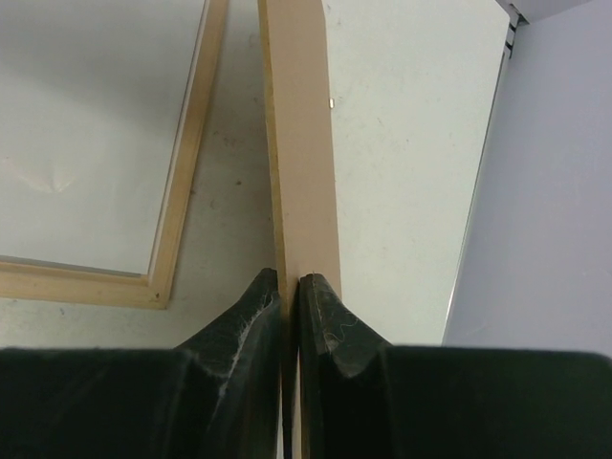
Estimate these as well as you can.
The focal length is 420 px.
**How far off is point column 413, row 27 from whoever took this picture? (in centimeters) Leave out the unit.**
46.6

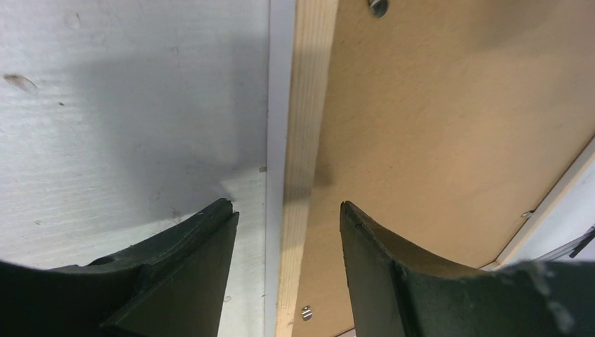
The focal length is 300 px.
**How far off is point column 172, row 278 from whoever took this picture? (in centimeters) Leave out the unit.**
7.5

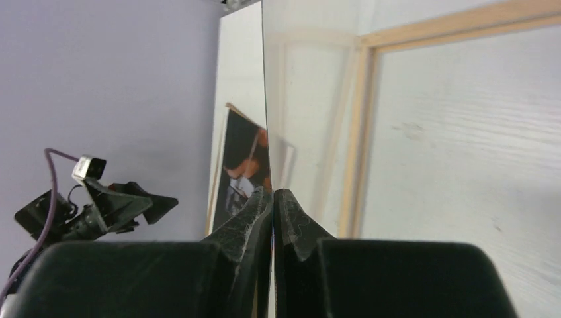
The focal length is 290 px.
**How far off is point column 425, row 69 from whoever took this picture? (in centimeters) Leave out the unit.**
29.8

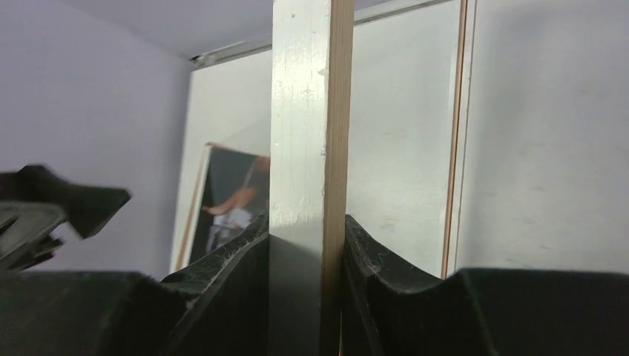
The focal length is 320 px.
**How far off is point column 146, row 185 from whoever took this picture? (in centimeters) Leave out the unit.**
81.8

